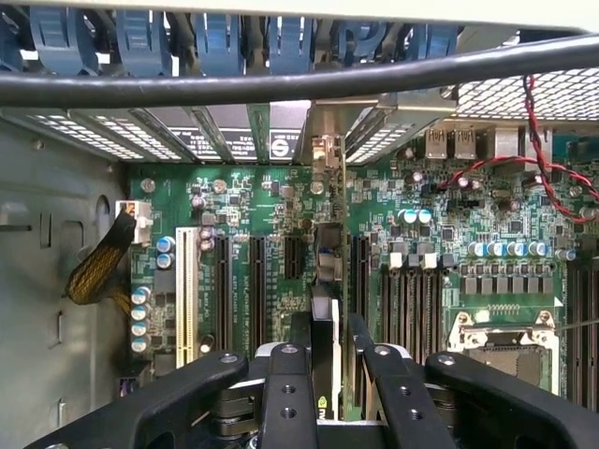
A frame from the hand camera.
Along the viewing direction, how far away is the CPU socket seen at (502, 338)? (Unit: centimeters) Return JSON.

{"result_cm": 23}

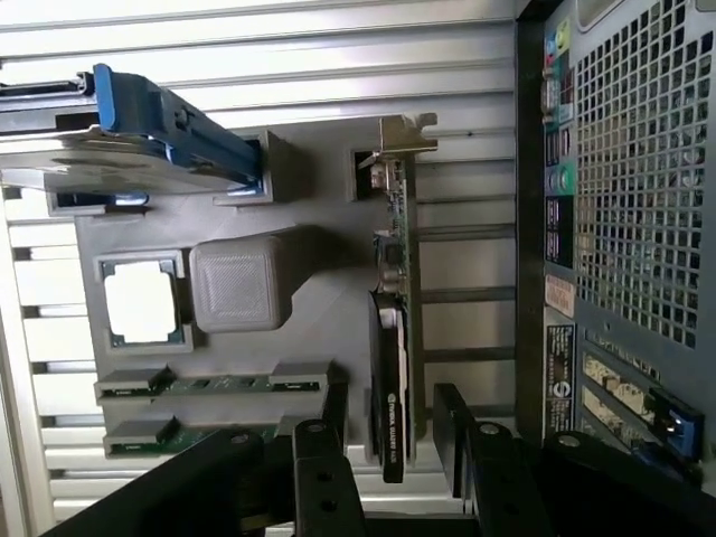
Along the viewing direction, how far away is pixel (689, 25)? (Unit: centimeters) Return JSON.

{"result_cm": 13}

